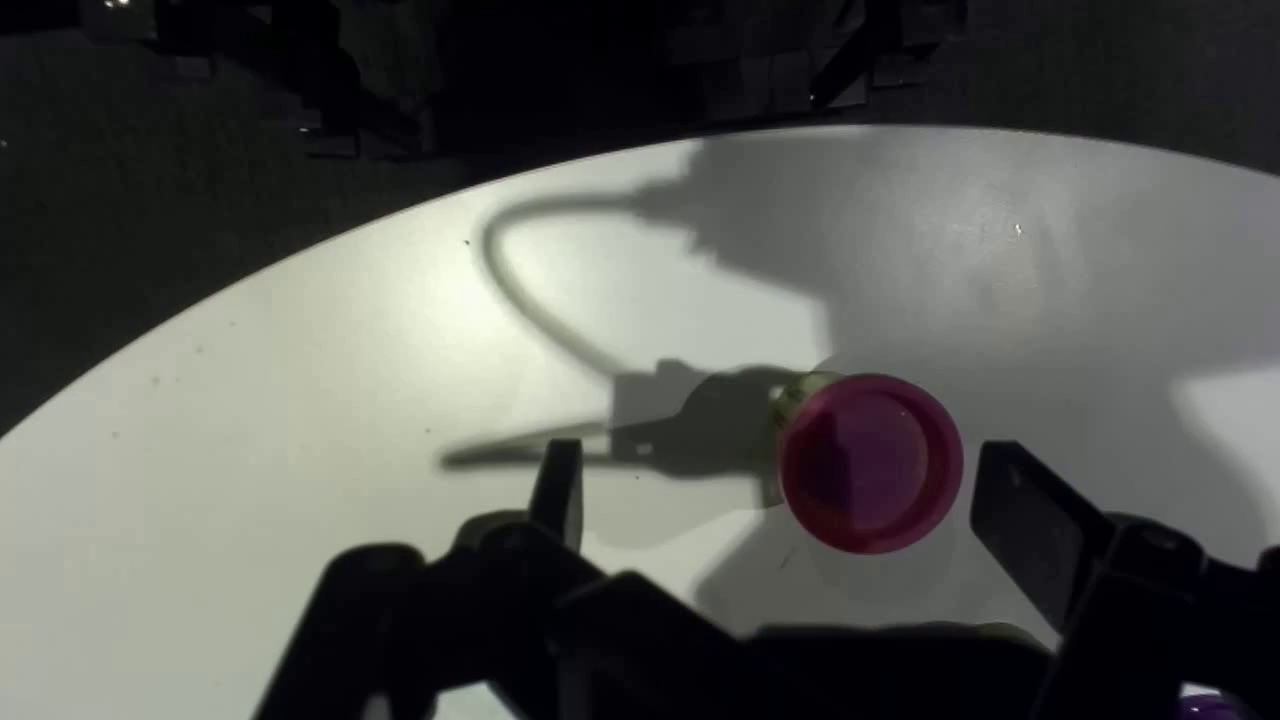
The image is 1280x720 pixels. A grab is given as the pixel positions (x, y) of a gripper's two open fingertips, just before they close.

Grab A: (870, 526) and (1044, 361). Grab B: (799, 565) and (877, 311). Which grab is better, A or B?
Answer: B

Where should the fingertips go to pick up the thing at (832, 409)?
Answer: [[764, 527], [926, 355]]

